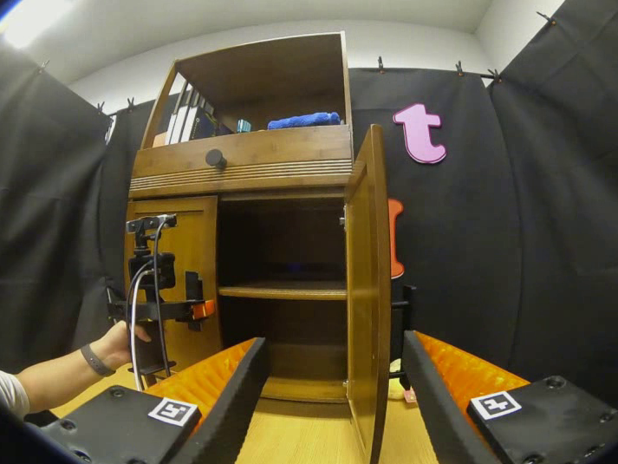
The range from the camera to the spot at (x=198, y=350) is 559 millimeters.
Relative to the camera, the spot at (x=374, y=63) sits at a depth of 1044 millimeters.
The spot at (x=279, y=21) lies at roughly 1749 millimeters from the camera.
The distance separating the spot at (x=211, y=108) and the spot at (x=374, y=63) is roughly 778 millimeters.
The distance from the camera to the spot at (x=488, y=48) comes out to 1431 millimeters.
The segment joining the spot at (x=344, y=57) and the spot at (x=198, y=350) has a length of 930 millimeters.
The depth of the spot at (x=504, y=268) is 826 millimeters.
